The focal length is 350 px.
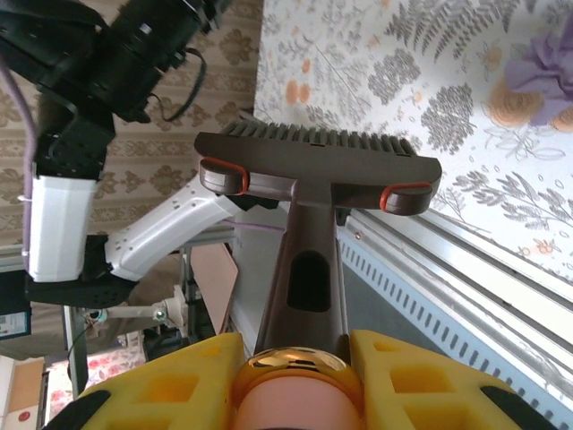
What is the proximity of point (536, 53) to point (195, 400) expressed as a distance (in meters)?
0.320

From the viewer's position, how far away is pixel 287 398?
6.6cm

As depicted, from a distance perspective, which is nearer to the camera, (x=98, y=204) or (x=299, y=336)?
(x=299, y=336)

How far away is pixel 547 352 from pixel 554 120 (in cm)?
17.7

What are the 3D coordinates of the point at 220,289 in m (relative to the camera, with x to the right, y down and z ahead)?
(-0.191, 0.209, 0.974)

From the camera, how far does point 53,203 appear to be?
35.3 centimetres

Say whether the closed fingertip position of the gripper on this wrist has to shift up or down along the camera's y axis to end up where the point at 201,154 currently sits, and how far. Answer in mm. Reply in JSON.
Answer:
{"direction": "up", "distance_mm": 68}

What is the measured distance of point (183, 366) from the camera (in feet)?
0.239

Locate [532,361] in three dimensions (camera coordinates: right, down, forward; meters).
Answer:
(0.198, 0.119, 0.281)

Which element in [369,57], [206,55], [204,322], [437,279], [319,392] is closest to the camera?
[319,392]

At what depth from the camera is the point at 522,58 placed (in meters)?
0.266

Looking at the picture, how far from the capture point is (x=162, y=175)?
0.751m

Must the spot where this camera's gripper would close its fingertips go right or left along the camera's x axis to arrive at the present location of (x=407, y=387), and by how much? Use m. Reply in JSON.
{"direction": "right", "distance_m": 0.024}

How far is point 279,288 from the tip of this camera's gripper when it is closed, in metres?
0.017

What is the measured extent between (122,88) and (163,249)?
23.0 cm

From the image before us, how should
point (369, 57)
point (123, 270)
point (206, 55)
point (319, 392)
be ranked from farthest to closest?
point (206, 55), point (123, 270), point (369, 57), point (319, 392)

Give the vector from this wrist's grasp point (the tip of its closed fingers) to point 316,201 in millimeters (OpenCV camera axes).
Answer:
(11, -41, 58)

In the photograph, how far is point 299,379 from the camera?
0.070 m

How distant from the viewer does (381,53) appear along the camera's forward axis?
39.2 cm

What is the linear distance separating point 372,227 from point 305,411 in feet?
1.257

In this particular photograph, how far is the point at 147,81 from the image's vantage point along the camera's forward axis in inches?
12.85

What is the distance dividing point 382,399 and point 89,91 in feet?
1.128

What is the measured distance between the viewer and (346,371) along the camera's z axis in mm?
74

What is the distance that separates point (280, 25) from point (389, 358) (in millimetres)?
619

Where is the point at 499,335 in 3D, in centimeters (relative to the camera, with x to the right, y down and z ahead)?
(18.4, 10.6, 30.3)

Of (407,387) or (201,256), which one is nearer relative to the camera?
(407,387)

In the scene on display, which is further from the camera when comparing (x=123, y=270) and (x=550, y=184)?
(x=123, y=270)
